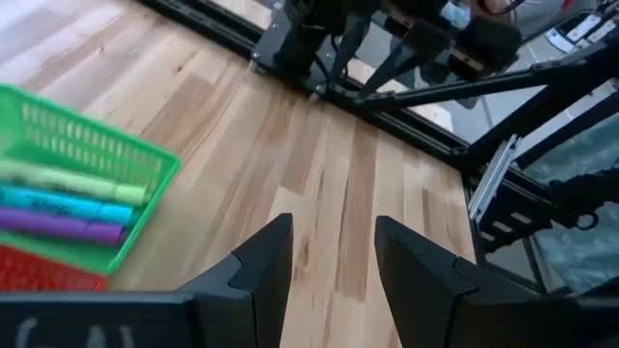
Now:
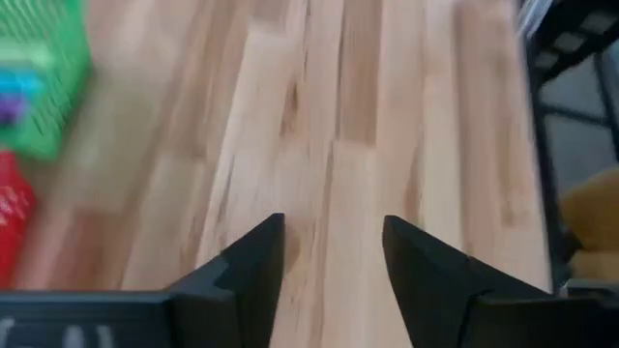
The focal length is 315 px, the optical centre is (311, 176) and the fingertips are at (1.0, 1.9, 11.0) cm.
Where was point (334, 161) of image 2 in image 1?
[332, 312]
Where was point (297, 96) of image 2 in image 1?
[308, 251]
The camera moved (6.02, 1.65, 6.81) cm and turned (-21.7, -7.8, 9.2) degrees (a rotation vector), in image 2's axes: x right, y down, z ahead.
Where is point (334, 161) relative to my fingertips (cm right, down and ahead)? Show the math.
In image 1: (332, 312)
Lens distortion: small
Corrected for the turn = (332, 312) rotated by (21.7, 7.8, -9.2) degrees = (384, 179)
Shift in x = 384 - 334 = 50 px
Pixels from centre = 384 - 311 = 73 px
Depth = (focal length * move right - pixels from centre * move ahead) / shift = (315 * 6.02 - 73 * 6.81) / 50 = (1896.3 - 497.13) / 50 = 1399.17 / 50 = 28.0 cm
Right of the camera = (x - centre x) * depth / focal length = (334 - 311) * 28.0 / 315 = 2.0 cm
Down from the camera = (y - centre y) * depth / focal length = (161 - 176) * 28.0 / 315 = -1.3 cm
From the fingertips = (right, down, depth) - fingertips = (2.0, -1.3, 28.0) - (1.0, 1.9, 11.0) = (1.0, -3.2, 17.0) cm
Would closing now pinch that exact spot? no
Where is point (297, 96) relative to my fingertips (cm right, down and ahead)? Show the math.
In image 1: (308, 251)
Lens distortion: small
Corrected for the turn = (308, 251) rotated by (21.7, 7.8, -9.2) degrees = (353, 126)
Shift in x = 353 - 297 = 56 px
Pixels from centre = 353 - 311 = 42 px
Depth = (focal length * move right - pixels from centre * move ahead) / shift = (315 * 6.02 - 42 * 6.81) / 56 = (1896.3 - 286.02) / 56 = 1610.28 / 56 = 28.8 cm
Right of the camera = (x - centre x) * depth / focal length = (297 - 311) * 28.8 / 315 = -1.3 cm
Down from the camera = (y - centre y) * depth / focal length = (96 - 176) * 28.8 / 315 = -7.3 cm
From the fingertips = (right, down, depth) - fingertips = (-1.3, -7.3, 28.8) - (1.0, 1.9, 11.0) = (-2.3, -9.2, 17.8) cm
Would closing now pinch that exact spot? no
